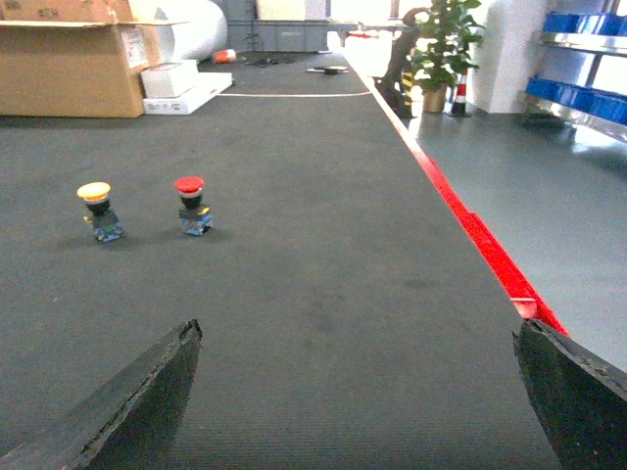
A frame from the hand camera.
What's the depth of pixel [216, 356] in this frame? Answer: 38.2 centimetres
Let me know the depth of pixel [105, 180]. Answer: 76.3 centimetres
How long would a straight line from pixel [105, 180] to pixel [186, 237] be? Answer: 31.4 centimetres
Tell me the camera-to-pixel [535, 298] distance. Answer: 47.2 centimetres
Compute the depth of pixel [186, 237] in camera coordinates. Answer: 57.4 centimetres
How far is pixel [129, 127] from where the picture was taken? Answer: 108.5 centimetres
